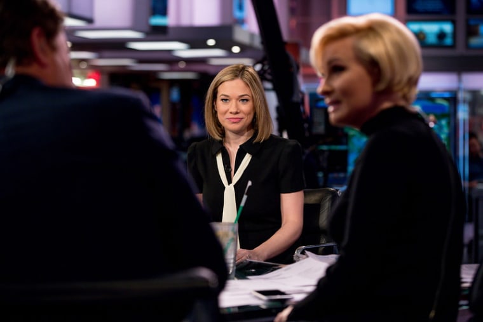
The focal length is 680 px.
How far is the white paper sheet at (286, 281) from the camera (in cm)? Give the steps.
Opposite edges: (219, 300), (335, 260)
Actual span: about 33.2 cm
Span in pixels = sqrt((335 - 219)^2 + (300 - 260)^2) = 123 px
Distance from the camera = focal length * actual span / span in pixels = 680 * 33.2 / 123 = 183.5 cm
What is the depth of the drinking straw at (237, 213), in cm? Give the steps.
Opposite edges: (250, 181), (227, 246)
Actual span: about 19.5 cm
Span in pixels = sqrt((250 - 227)^2 + (246 - 181)^2) = 69 px
Distance from the camera = focal length * actual span / span in pixels = 680 * 19.5 / 69 = 192.2 cm
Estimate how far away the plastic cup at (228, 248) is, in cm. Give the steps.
Opposite edges: (214, 222), (233, 276)
Actual span: about 15.9 cm
Span in pixels = sqrt((233 - 214)^2 + (276 - 222)^2) = 57 px
Distance from the camera = focal length * actual span / span in pixels = 680 * 15.9 / 57 = 189.7 cm
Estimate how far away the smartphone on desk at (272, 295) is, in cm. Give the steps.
Opposite edges: (255, 296), (290, 294)
Actual span: about 8.6 cm
Span in pixels = sqrt((290 - 255)^2 + (296 - 294)^2) = 35 px
Distance from the camera = focal length * actual span / span in pixels = 680 * 8.6 / 35 = 167.1 cm
